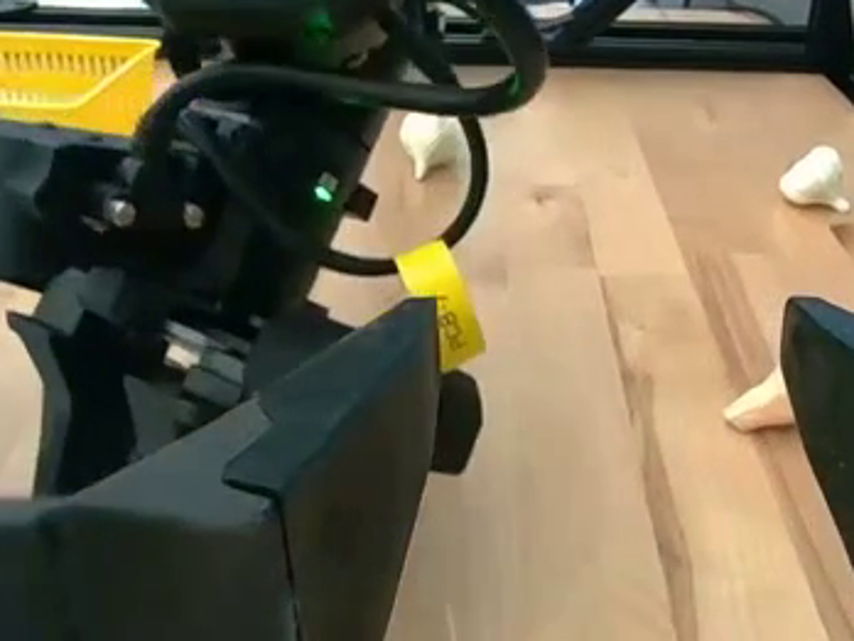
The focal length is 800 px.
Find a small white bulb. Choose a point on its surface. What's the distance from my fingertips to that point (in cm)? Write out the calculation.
Where the fingertips would meet: pixel (614, 349), depth ≈ 11.0 cm
Small white bulb: pixel (815, 178), depth ≈ 47.5 cm
Forward = object depth - fingertip depth = 47.5 - 11.0 = 36.5 cm
Right of the fingertips ≈ 15.4 cm
Down from the fingertips ≈ -3.8 cm
Total distance = √(forward² + right² + down²) = √(36.5² + 15.4² + (-3.8)²) = 39.8 cm
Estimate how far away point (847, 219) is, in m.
0.470
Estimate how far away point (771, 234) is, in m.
0.451
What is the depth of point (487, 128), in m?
0.554
